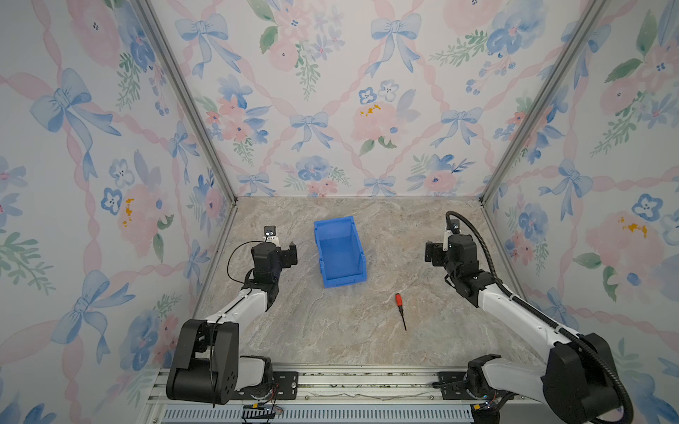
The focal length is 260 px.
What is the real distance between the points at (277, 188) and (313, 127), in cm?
36.3
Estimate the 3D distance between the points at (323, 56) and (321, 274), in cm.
70.0
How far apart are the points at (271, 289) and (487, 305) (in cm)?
50.9
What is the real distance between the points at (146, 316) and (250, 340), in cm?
29.3
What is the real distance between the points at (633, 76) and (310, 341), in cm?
108.6
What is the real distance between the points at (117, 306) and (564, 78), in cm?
138.8
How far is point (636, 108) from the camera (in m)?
0.61
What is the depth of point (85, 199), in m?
0.53
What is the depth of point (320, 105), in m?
0.93
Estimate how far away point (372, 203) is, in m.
1.21
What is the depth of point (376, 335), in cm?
84.8
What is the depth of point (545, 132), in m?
0.90
